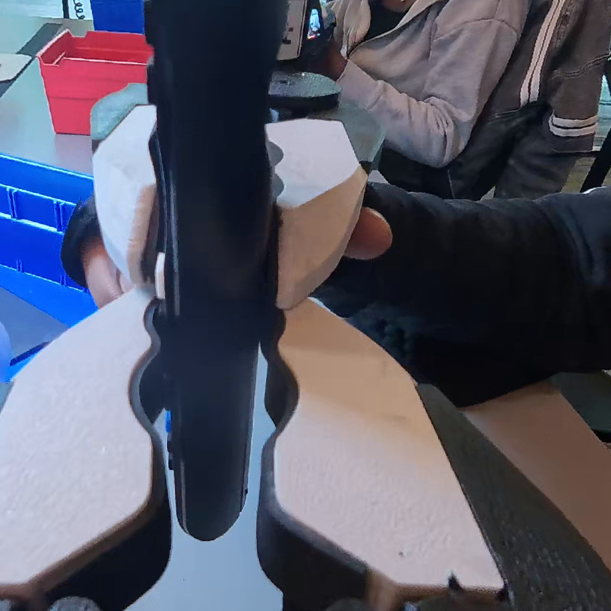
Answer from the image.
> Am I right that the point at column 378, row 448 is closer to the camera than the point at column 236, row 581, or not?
Yep
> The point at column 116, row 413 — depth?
~0.083 m
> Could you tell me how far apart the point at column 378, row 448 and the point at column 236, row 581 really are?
~0.223 m
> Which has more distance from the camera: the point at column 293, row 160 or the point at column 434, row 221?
The point at column 434, row 221
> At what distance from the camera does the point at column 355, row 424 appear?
~0.088 m
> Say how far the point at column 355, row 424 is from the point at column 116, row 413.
~0.039 m
